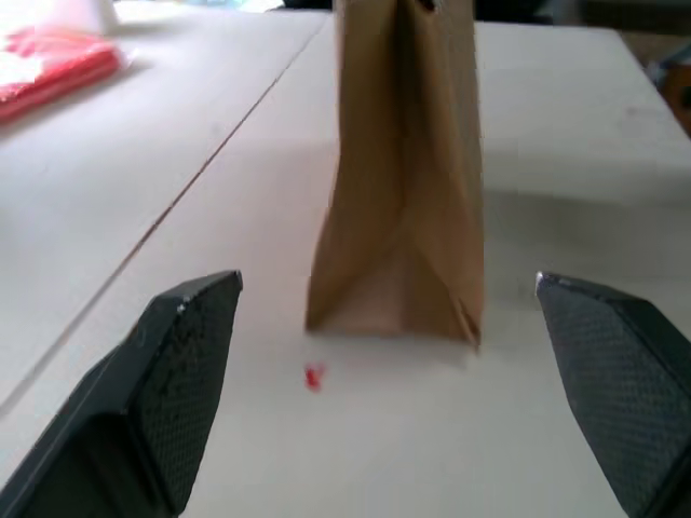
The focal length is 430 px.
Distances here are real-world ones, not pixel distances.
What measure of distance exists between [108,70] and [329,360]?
1.453 ft

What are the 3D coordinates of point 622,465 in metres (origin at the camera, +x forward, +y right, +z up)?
(0.069, 0.046, -0.034)

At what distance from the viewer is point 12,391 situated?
8.03 inches

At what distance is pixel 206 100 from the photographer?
16.42 inches

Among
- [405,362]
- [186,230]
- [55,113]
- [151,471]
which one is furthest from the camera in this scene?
[55,113]

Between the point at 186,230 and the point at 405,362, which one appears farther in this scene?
the point at 186,230

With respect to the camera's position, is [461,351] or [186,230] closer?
[461,351]

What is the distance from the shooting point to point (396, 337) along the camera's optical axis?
0.213 m

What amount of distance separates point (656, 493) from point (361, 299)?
0.523 ft

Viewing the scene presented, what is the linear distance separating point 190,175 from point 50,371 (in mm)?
170

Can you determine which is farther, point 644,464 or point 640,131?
point 640,131

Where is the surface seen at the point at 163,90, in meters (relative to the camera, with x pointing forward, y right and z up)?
(0.441, -0.190, 0.176)

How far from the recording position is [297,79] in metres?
0.445

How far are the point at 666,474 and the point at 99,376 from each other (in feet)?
0.273

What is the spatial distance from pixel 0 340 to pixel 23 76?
302 mm

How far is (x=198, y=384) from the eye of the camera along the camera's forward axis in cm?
7.3

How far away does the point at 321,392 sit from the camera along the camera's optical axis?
193mm

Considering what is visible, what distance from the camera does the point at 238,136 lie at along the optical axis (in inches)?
14.32

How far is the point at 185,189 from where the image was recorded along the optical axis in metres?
0.315

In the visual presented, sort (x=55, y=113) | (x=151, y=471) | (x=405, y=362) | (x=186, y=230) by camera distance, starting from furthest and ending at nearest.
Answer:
(x=55, y=113) > (x=186, y=230) > (x=405, y=362) > (x=151, y=471)

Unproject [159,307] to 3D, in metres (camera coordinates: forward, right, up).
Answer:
(0.072, -0.032, -0.008)

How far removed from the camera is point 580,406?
0.270 ft

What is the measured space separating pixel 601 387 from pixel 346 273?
0.465ft
